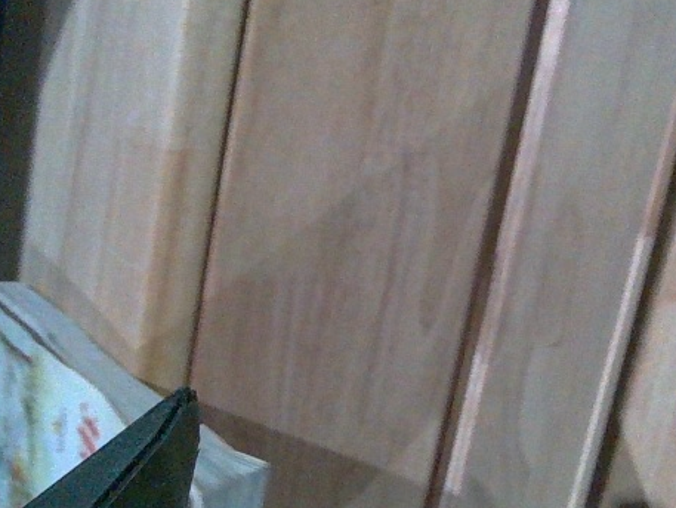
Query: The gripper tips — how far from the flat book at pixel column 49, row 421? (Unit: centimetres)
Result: About 14.8 centimetres
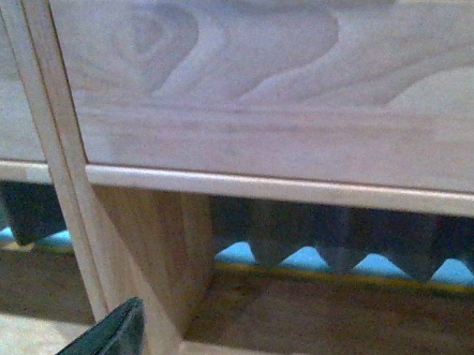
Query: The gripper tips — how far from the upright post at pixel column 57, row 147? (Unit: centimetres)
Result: About 34.6 centimetres
